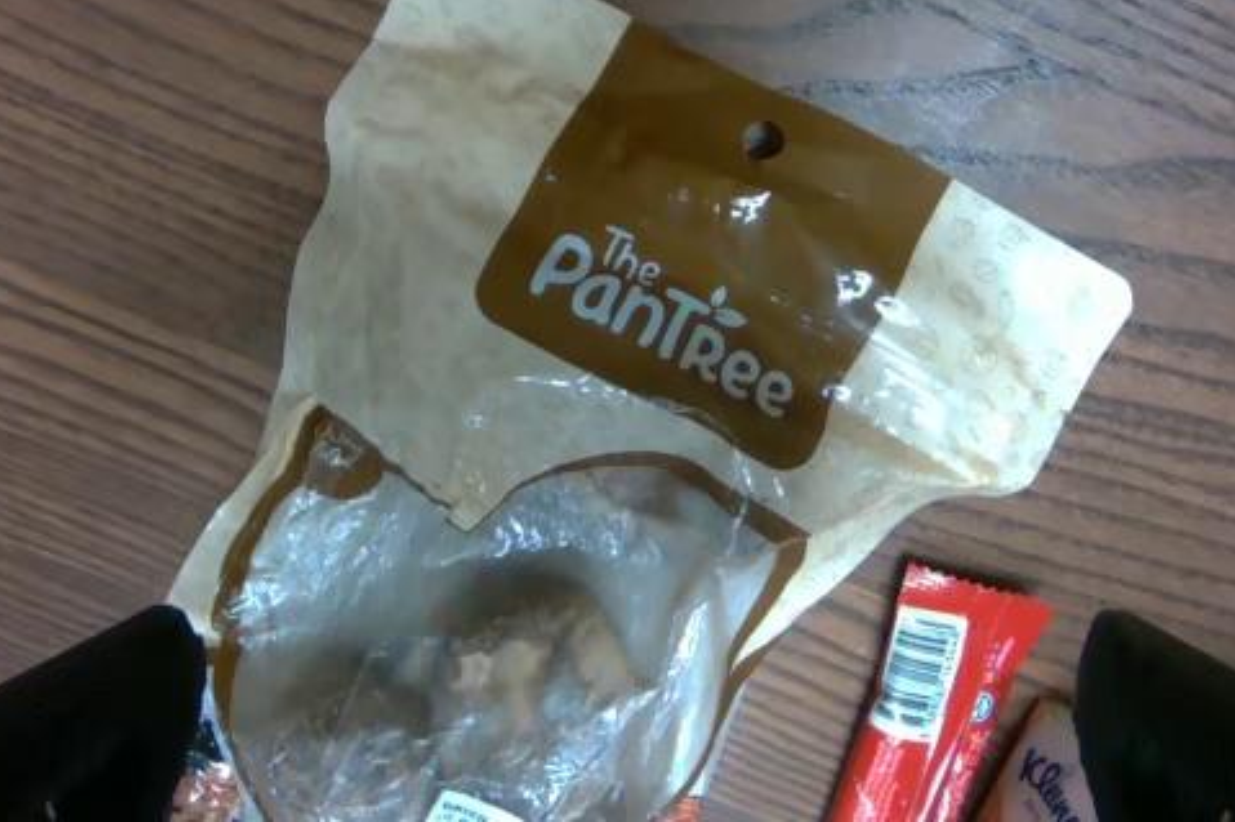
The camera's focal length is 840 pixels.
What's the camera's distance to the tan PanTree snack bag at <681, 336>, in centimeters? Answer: roughly 15.4 cm
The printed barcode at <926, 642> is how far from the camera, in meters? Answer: roughly 0.189 m
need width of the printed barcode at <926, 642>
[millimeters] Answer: roughly 15 mm
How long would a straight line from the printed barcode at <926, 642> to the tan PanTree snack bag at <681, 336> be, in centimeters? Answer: roughly 9.6 cm
